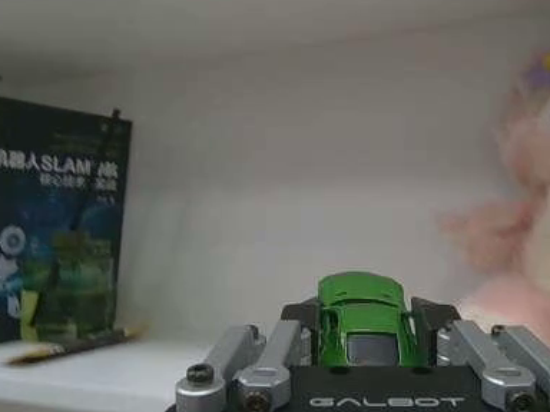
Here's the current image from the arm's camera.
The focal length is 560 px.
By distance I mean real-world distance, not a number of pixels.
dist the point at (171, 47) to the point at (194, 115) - 86 millimetres
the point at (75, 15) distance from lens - 561 millimetres
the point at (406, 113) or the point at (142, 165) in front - the point at (406, 113)
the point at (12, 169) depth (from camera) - 628 millimetres
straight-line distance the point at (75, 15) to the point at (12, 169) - 182 millimetres
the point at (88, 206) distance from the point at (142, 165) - 83 millimetres
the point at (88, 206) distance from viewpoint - 698 millimetres
